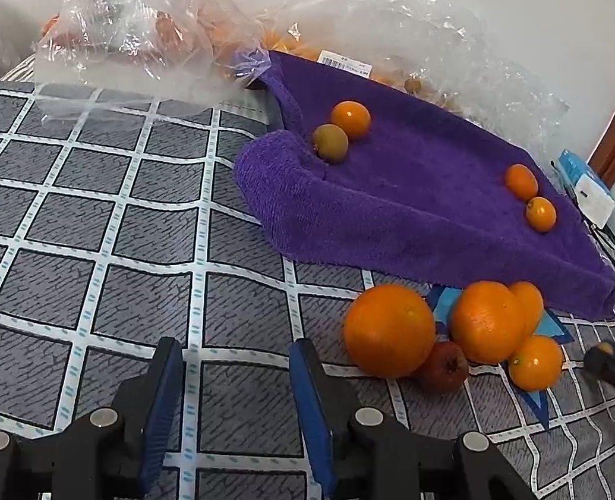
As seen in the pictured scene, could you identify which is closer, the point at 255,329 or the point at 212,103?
the point at 255,329

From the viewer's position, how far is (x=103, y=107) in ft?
0.639

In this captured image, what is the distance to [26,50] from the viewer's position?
342 millimetres

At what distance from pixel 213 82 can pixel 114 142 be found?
98 mm

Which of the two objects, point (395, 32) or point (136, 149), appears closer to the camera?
point (136, 149)

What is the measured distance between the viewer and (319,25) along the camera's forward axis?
357 mm

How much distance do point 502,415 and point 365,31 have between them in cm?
40.5

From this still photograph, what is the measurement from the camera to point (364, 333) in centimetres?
13.4

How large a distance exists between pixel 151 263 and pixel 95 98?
139 millimetres

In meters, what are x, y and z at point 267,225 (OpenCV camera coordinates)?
(-0.018, -0.011, 0.166)

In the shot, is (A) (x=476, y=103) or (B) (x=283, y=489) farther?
(A) (x=476, y=103)

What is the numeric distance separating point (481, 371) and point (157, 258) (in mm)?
167

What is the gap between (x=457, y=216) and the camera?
260 millimetres

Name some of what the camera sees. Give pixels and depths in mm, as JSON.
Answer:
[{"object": "purple towel", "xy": [419, 198], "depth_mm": 253}]

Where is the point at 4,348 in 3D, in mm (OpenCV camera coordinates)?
(-103, 35, 91)

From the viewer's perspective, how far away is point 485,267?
0.642ft

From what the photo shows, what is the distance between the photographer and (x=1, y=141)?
15.0cm

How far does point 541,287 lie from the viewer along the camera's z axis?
0.718ft
